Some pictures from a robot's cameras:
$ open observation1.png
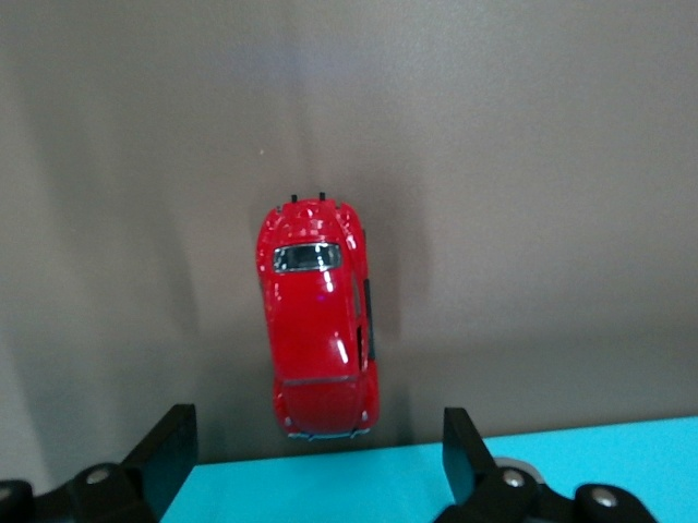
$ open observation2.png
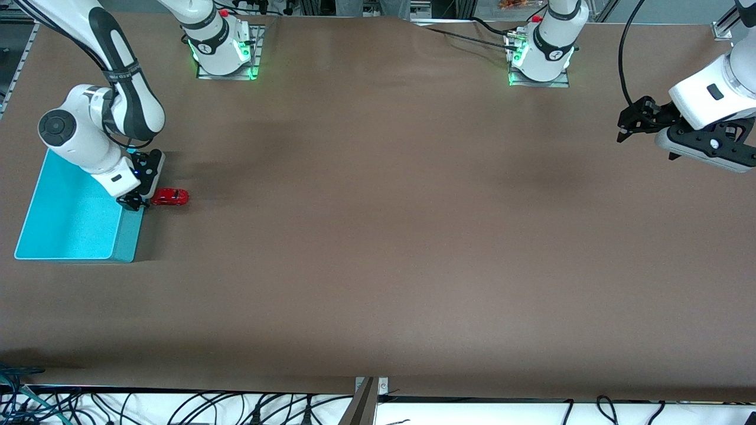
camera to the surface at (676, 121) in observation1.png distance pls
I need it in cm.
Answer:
16.3
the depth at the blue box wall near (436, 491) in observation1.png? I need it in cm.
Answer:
16.3
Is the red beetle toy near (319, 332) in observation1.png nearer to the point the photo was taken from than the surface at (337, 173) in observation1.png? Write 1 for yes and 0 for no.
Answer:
1
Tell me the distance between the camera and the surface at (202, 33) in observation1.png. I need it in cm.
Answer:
15.2
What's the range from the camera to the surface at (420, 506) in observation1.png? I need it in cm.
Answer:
15.8
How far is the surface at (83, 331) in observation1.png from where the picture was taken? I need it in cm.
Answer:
17.5
